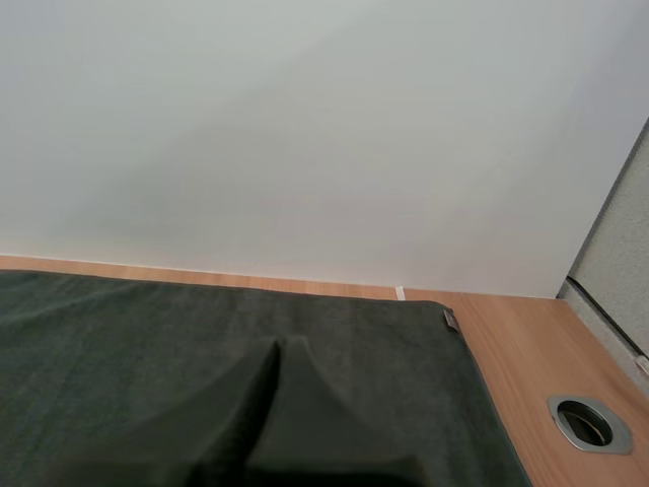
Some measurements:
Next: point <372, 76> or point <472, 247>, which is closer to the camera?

point <372, 76>

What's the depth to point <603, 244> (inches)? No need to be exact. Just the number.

22

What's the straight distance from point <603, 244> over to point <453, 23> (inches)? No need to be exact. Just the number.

15

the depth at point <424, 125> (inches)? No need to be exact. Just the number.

19

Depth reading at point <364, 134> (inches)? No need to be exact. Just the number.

19

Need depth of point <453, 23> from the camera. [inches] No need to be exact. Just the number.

16

